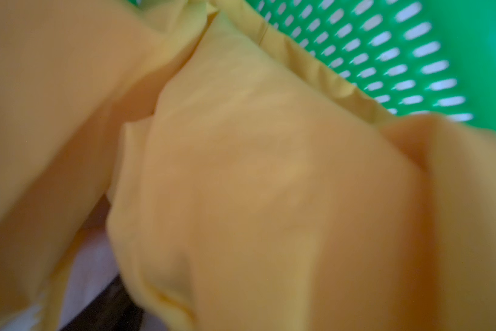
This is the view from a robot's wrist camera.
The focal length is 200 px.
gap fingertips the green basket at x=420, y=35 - 11.4 cm.
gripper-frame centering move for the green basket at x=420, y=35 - Right: 6.8 cm, then up: 8.9 cm.
